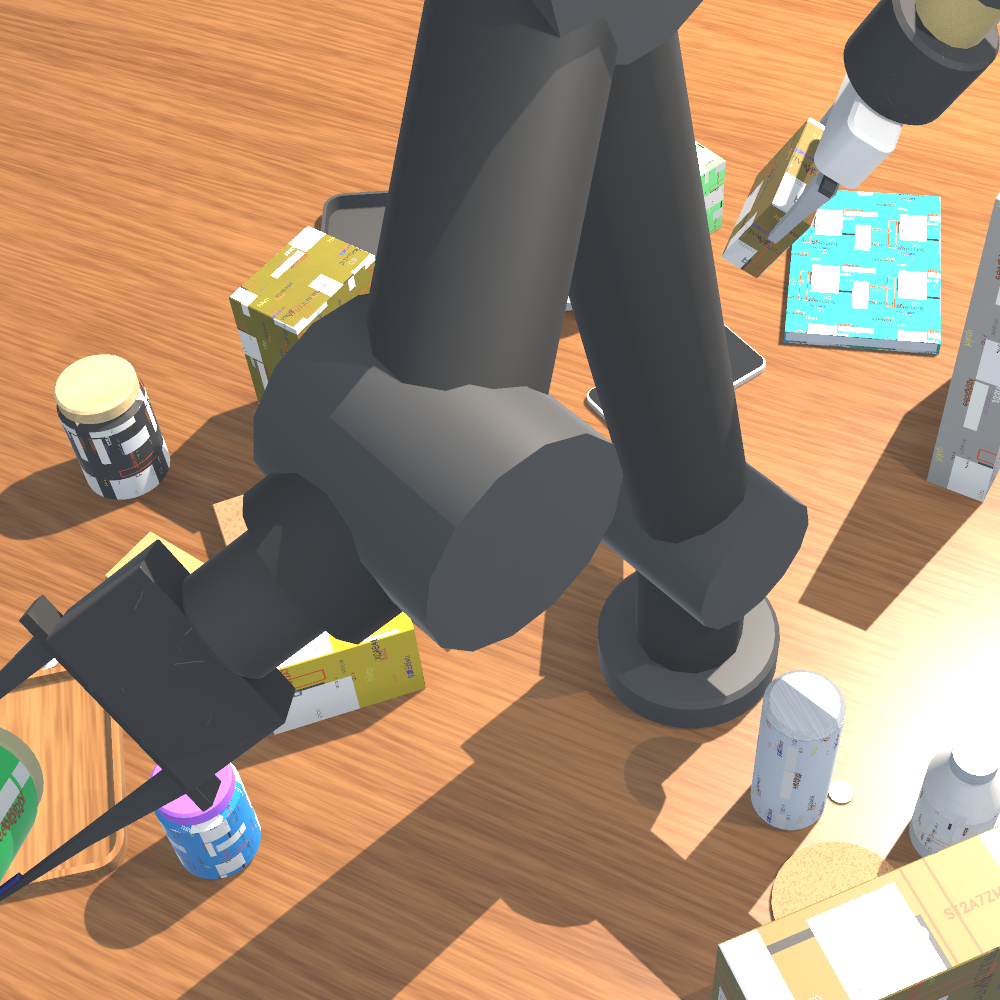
Q1. The coin at x=841, y=792 closer than the point at x=233, y=509?
A1. Yes

Q2. Give the 3D distance separating the bottle at x=957, y=795 and the jar at x=111, y=426.
A2. Roughly 27.7 in

Q3. Who's closer to the camera, the bottle at x=957, y=795 or the jar at x=111, y=426?
A3. The bottle

Q4. How far into the scene is the point at x=234, y=222, counting from the camera?
A4. Roughly 59.4 in

Q5. closer to camera: the point at x=374, y=517 or the point at x=614, y=384?
A5. The point at x=374, y=517

